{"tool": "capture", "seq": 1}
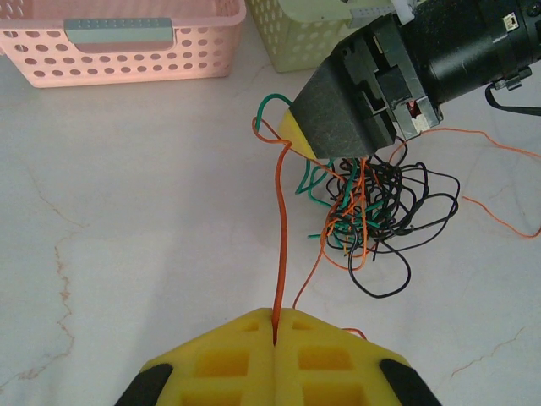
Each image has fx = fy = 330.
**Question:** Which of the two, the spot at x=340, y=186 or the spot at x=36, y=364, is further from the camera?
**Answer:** the spot at x=340, y=186

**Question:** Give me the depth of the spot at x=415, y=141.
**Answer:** 14.5 inches

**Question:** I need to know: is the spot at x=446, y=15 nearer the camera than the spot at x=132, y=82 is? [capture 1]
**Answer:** yes

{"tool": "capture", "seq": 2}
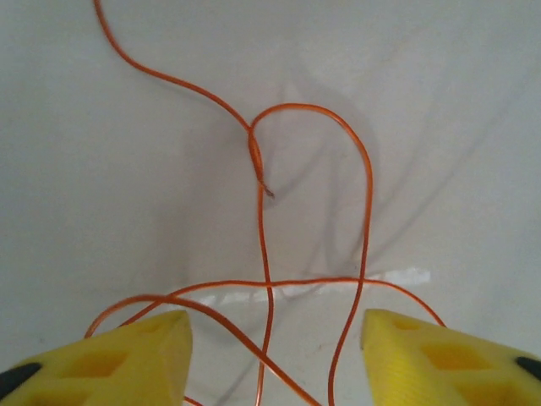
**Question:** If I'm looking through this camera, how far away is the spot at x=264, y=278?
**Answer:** 5.4 inches

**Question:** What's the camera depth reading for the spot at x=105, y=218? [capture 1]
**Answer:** 11.2 inches

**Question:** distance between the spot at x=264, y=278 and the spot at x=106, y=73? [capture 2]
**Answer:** 3.8 inches

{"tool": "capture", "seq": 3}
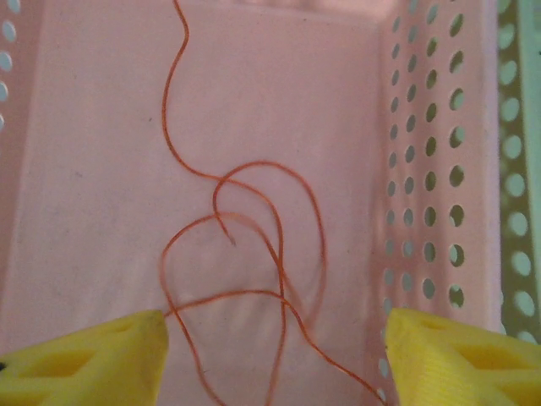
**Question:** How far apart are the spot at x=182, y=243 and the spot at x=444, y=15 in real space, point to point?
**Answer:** 6.3 inches

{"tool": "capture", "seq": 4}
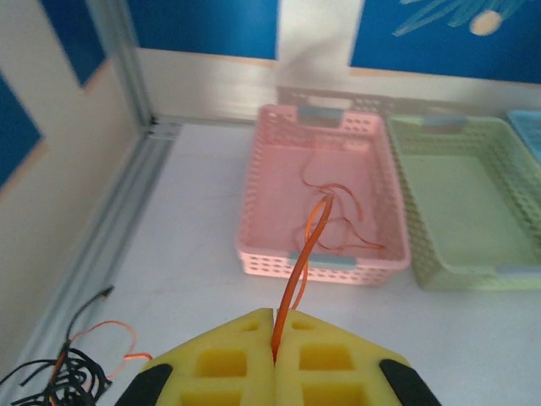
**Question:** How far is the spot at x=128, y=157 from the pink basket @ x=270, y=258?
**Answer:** 15.1 inches

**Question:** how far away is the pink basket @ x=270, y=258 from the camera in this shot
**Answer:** 15.4 inches

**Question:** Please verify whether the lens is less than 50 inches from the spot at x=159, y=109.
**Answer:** yes

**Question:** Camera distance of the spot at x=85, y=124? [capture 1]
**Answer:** 12.3 inches

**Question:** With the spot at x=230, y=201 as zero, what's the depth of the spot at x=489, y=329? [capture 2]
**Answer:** 1.0 inches

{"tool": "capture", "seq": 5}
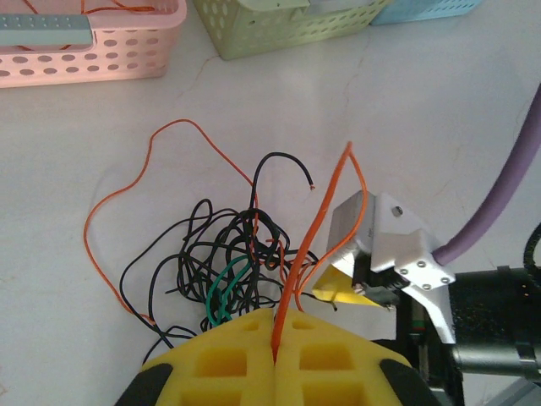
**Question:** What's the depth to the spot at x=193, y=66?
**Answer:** 12.3 inches

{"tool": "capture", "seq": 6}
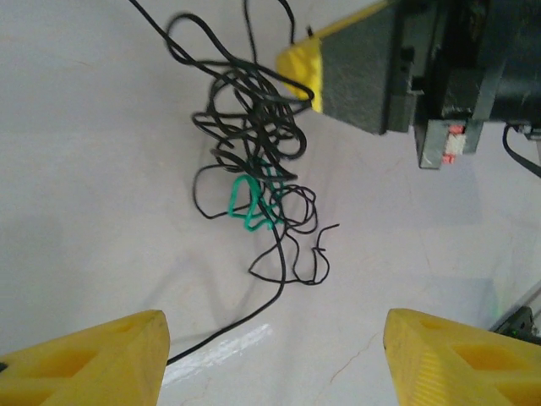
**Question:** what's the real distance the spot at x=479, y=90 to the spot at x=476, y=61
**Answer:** 0.4 inches

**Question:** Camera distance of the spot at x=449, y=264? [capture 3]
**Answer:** 4.8 inches

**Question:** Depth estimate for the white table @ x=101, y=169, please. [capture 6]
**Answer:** 6.8 inches

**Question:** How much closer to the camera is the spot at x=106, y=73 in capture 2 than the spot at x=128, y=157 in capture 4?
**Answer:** 19.9 inches

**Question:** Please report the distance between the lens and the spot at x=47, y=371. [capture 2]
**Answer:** 2.5 inches

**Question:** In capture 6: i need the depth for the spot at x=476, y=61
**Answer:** 4.6 inches

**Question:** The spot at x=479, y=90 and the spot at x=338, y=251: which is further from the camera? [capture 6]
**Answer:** the spot at x=338, y=251

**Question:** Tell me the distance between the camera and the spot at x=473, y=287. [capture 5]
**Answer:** 7.1 inches

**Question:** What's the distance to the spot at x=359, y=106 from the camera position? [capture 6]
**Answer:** 6.4 inches

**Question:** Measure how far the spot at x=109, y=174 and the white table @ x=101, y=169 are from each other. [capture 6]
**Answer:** 0.2 inches

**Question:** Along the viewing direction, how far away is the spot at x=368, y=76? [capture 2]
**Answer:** 5.1 inches

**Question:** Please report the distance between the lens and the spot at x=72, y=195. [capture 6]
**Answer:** 6.5 inches

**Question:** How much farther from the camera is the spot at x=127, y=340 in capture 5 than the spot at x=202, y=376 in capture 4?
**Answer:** 6.9 inches

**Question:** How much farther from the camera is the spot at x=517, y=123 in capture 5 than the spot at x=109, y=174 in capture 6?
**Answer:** 11.7 inches

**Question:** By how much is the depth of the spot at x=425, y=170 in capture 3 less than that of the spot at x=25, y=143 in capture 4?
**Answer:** 10.4 inches

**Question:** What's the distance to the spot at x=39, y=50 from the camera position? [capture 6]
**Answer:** 6.4 inches

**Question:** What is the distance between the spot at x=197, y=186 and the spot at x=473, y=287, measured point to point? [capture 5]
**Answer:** 8.4 inches

